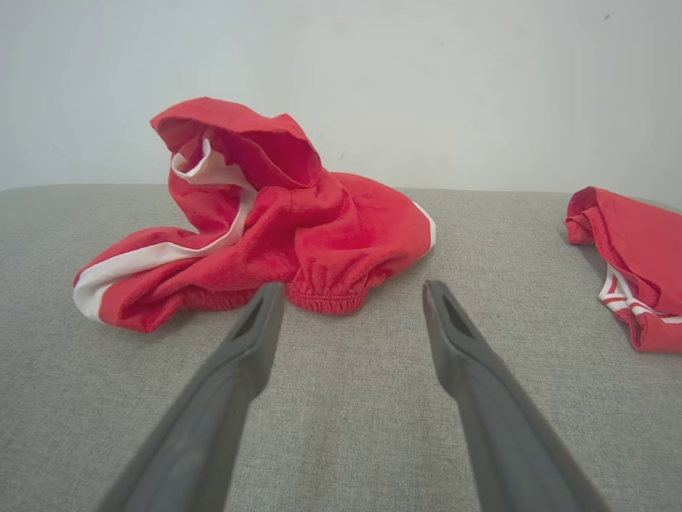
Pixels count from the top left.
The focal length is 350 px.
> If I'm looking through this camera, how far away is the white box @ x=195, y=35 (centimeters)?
no white box in this image
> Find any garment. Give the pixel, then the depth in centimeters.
x=279, y=227, 24.3cm
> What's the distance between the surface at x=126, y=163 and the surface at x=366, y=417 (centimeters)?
73.7cm
